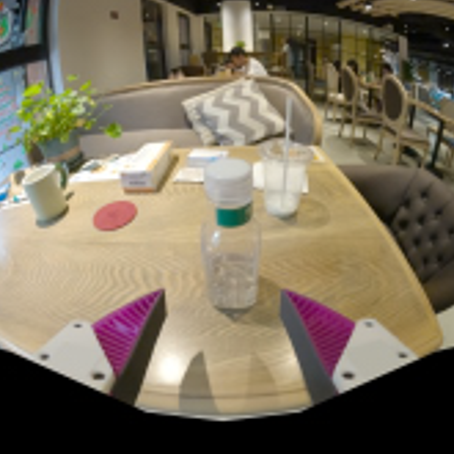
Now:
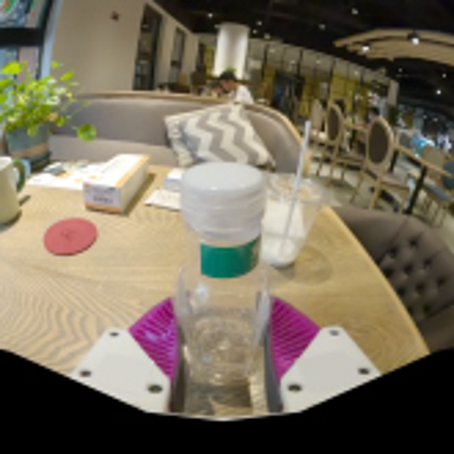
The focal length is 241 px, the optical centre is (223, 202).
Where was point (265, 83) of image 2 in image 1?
[277, 52]
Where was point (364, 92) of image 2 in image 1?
[376, 49]
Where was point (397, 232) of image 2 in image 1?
[408, 184]
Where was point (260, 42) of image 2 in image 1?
[264, 13]
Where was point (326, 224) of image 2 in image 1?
[328, 179]
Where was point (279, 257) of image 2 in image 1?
[281, 208]
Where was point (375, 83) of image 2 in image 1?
[385, 40]
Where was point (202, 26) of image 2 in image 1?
[203, 6]
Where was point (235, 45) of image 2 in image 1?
[239, 20]
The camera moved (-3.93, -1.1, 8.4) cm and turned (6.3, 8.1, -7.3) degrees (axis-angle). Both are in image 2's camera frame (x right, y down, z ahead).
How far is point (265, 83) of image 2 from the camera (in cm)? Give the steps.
Same point in image 1: (277, 52)
Lens distortion: too large to triangulate
Depth by eye ~ 543.3 cm
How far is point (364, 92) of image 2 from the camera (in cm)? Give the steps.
Same point in image 1: (376, 49)
Lens distortion: too large to triangulate
Depth by eye ~ 524.7 cm
